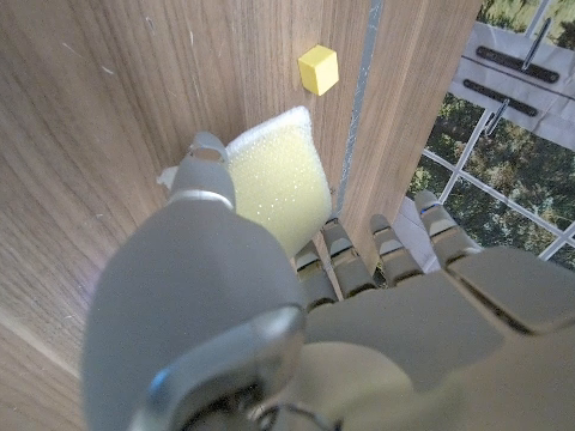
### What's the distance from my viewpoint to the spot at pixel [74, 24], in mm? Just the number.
152

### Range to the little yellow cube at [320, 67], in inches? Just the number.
9.0

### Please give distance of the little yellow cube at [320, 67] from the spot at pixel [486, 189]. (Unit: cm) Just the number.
42.4

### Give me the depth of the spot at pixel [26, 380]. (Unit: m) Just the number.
0.245

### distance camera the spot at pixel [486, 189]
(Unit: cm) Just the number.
46.2

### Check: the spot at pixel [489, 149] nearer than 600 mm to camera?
yes

